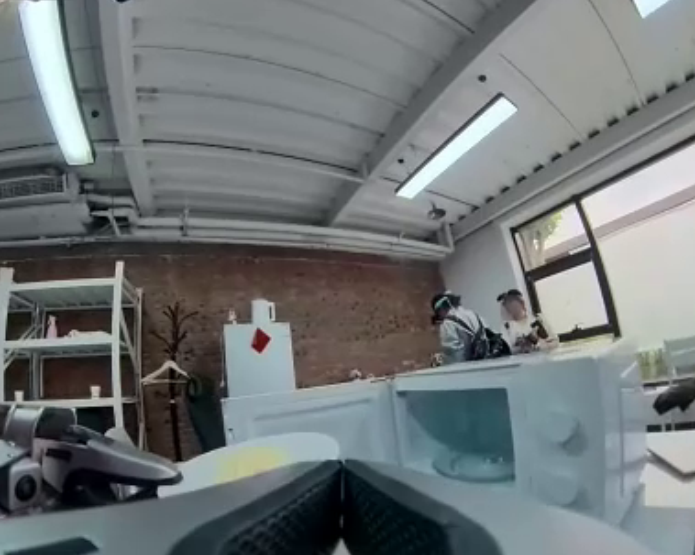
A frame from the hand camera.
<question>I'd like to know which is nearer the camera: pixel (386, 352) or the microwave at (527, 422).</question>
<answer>The microwave at (527, 422).</answer>
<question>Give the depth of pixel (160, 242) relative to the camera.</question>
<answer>2.42 meters.</answer>
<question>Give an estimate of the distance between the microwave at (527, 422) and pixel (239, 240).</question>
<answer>2.68 meters.</answer>
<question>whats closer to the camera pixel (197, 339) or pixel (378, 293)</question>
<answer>Pixel (197, 339).</answer>
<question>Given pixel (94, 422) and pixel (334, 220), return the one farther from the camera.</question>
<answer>Pixel (334, 220).</answer>
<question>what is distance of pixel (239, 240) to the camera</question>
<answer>2.58 meters.</answer>
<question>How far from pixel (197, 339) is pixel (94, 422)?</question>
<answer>1.10 meters.</answer>
